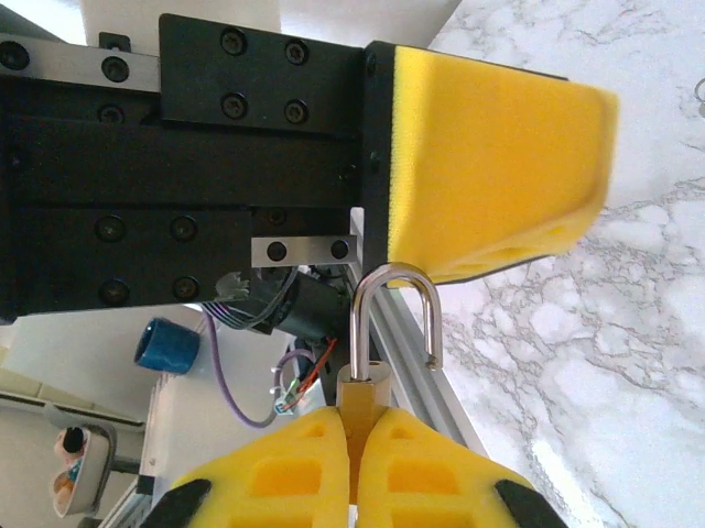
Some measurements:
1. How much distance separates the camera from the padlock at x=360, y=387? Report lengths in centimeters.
Estimated at 8.5 centimeters.
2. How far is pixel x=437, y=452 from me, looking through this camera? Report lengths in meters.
Somewhere near 0.072 meters.
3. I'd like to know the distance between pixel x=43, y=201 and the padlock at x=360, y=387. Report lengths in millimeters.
Just about 78 millimeters.
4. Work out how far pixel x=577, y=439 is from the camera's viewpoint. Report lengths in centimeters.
Pixel x=577, y=439 sits about 22.8 centimeters away.
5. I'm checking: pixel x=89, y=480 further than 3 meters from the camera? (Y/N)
N
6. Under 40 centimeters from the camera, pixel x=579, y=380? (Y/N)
Y
